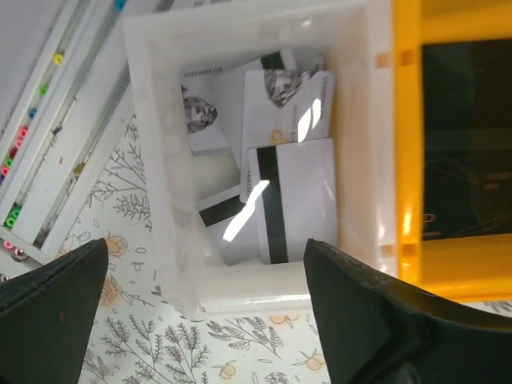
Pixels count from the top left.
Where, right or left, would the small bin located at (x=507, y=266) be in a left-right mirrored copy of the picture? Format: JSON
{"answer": "left"}
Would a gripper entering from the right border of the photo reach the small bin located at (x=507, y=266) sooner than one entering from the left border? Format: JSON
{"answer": "yes"}
